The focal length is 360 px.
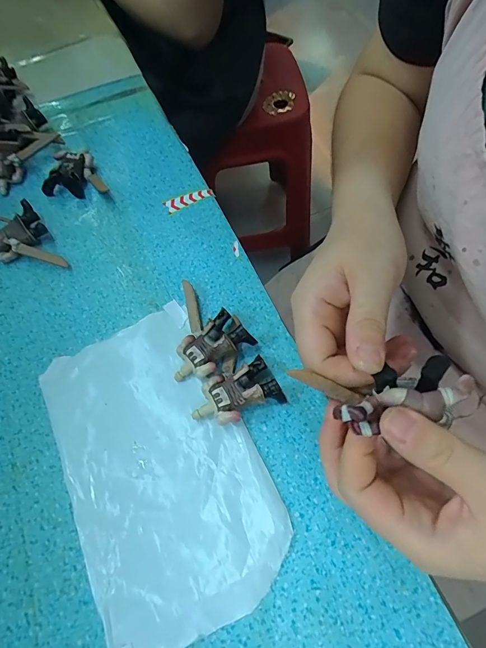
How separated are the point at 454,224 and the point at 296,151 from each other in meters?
0.722

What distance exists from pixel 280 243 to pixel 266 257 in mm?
59

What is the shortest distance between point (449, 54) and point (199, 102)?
49.3cm

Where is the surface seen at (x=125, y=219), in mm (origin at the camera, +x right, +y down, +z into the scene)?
(-108, -96, 326)

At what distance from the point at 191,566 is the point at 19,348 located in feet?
0.654

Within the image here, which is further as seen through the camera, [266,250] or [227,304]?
[266,250]

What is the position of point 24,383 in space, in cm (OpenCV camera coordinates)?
(-16.1, 4.4, 26.3)

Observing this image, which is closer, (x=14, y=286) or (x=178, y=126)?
(x=14, y=286)

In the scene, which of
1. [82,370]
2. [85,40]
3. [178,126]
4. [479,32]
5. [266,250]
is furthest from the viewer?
[266,250]

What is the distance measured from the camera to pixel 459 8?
0.689ft

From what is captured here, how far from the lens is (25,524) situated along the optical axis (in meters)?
0.223

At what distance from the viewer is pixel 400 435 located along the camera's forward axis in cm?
15.4

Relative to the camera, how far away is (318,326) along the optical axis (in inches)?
7.65

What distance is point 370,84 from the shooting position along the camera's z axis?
0.314 metres

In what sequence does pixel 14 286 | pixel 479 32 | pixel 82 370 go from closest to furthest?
pixel 479 32 → pixel 82 370 → pixel 14 286

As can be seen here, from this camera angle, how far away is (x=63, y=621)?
201 mm

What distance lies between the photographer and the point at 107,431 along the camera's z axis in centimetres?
24.5

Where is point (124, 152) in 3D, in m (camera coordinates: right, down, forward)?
(-0.121, -0.175, 0.364)

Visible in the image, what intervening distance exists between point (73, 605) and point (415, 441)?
210 millimetres

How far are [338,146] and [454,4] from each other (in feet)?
0.366

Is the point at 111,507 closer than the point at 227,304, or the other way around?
the point at 111,507

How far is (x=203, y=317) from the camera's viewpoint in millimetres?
282

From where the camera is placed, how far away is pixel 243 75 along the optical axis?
0.660 metres
